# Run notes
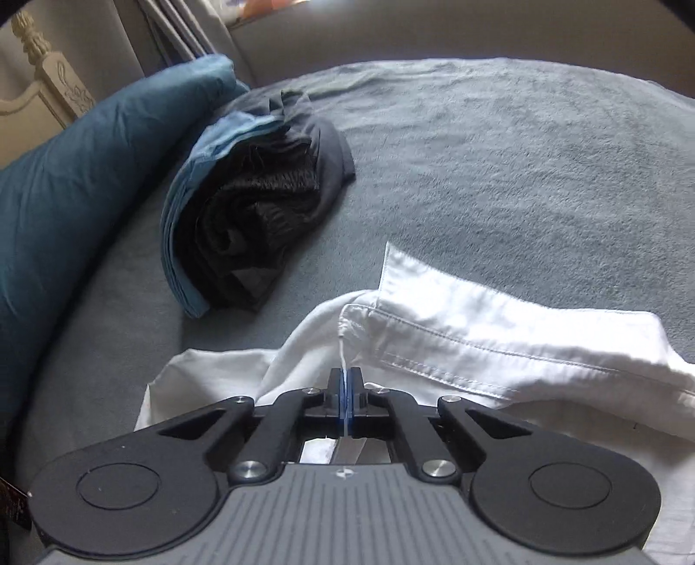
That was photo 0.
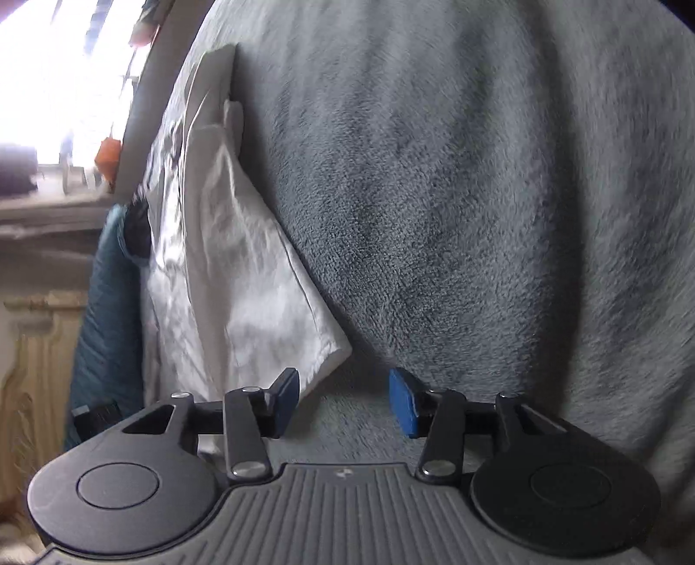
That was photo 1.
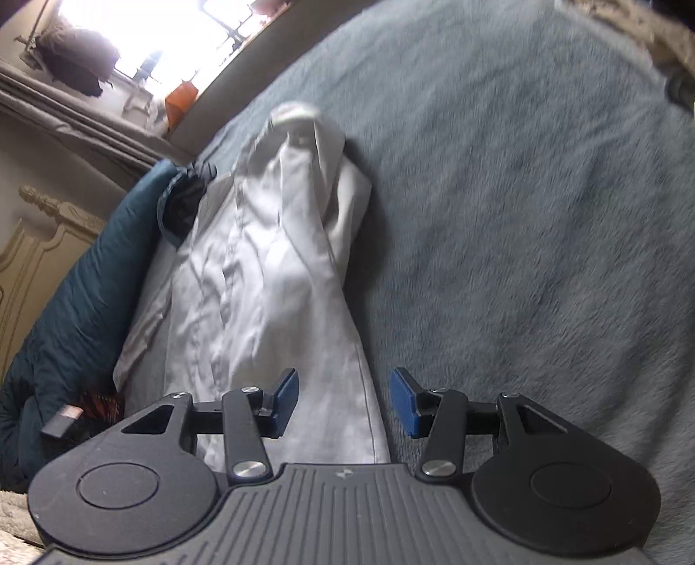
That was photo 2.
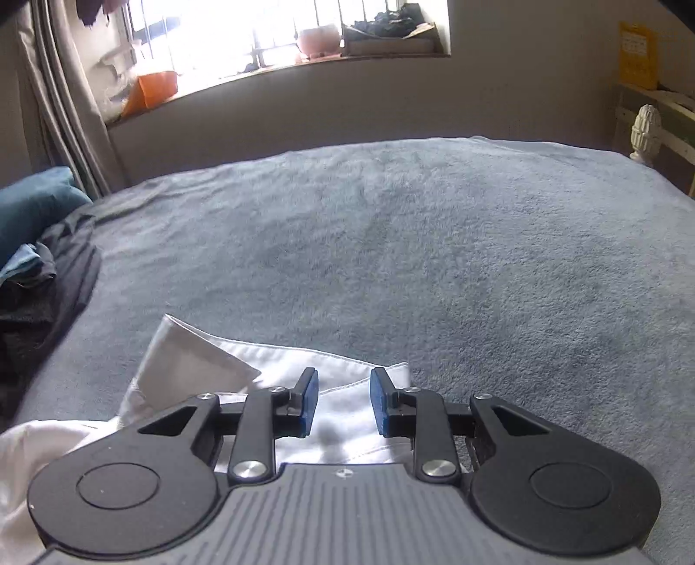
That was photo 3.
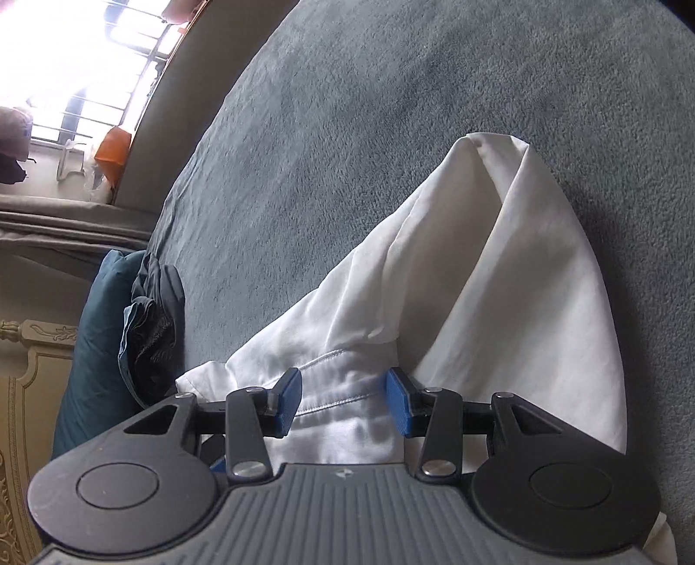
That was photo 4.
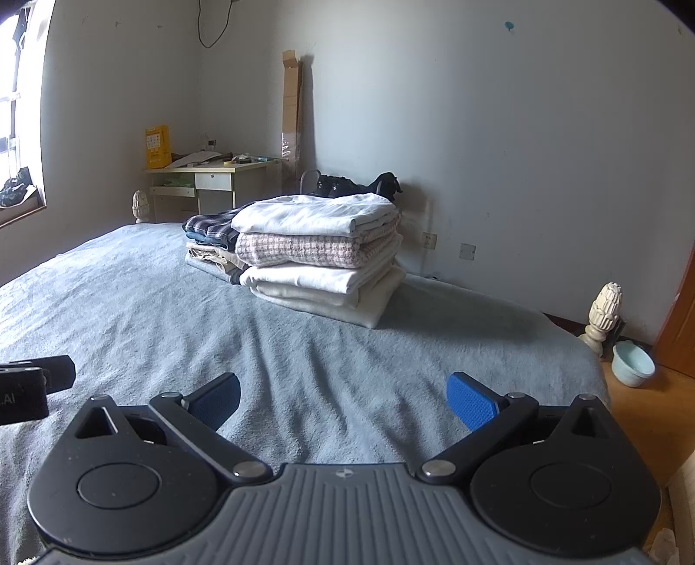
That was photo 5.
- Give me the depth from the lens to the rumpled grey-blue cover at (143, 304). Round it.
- about 66 cm
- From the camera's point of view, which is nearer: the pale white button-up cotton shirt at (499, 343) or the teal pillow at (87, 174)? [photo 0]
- the pale white button-up cotton shirt
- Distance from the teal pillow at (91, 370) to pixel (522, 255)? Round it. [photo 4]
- about 90 cm
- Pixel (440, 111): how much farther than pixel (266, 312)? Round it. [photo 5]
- about 81 cm
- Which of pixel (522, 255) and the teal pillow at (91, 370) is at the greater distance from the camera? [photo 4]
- the teal pillow at (91, 370)
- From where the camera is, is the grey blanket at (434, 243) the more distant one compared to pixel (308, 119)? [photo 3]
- no
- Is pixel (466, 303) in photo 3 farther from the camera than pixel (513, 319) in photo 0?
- yes
